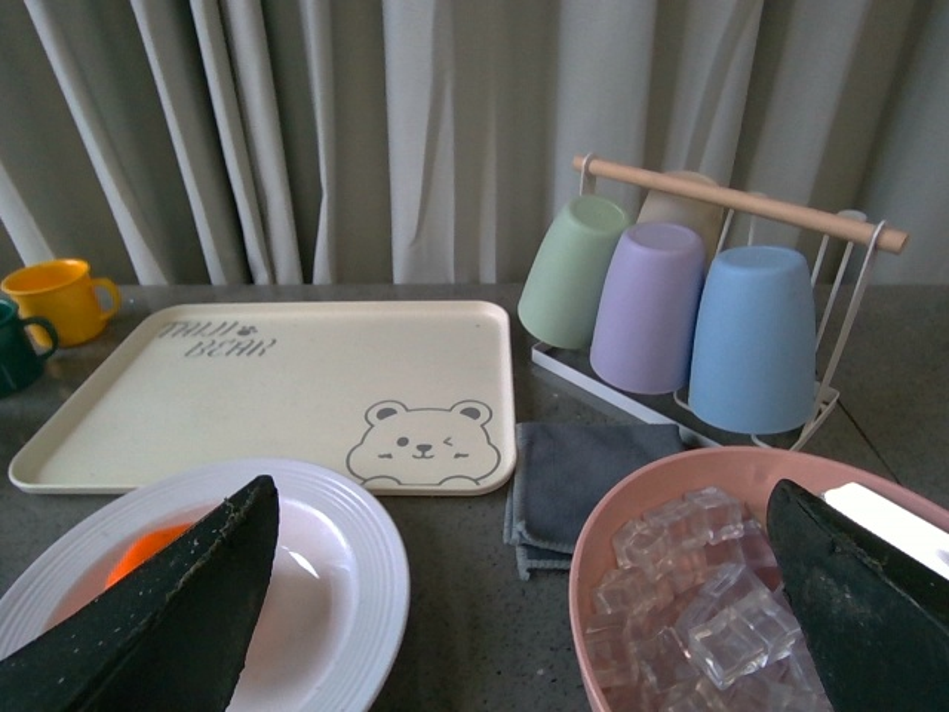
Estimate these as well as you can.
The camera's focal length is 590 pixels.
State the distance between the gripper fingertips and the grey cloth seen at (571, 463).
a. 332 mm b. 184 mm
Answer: a
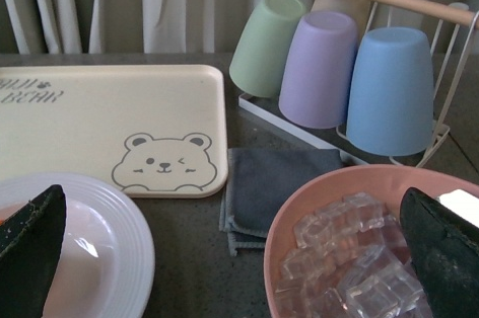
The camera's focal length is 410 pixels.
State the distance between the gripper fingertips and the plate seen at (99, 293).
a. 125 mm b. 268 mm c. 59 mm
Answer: b
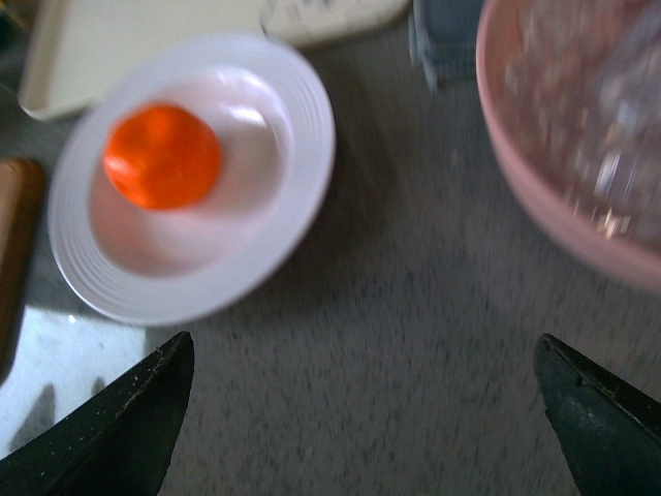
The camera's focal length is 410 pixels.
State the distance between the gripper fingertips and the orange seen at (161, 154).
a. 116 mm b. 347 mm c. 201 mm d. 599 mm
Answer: c
